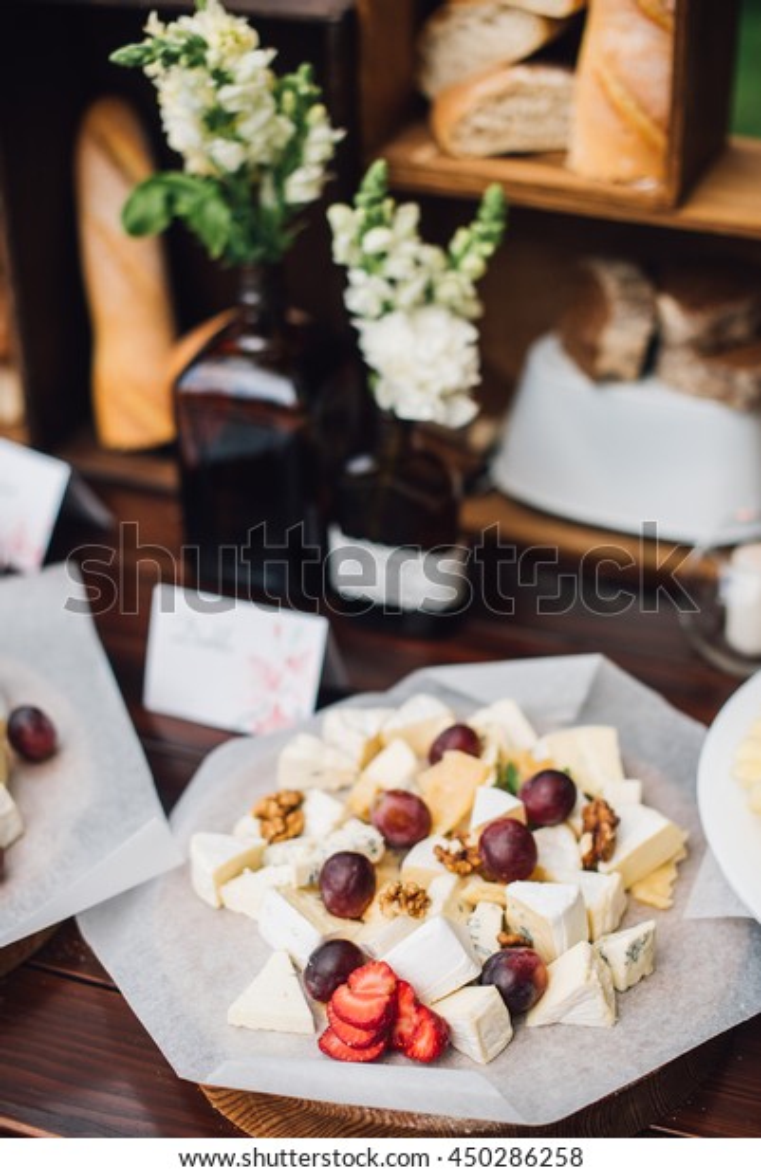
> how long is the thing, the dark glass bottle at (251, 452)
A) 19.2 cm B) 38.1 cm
A) 19.2 cm
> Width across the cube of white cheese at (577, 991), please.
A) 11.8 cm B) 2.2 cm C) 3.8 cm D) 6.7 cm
C) 3.8 cm
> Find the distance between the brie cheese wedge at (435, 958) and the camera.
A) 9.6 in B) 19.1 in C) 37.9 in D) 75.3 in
C) 37.9 in
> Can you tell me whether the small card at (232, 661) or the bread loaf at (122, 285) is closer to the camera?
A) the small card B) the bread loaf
A) the small card
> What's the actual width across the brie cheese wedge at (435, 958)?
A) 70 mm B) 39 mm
B) 39 mm
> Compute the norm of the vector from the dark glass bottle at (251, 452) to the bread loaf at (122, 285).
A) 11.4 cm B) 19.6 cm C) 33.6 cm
B) 19.6 cm
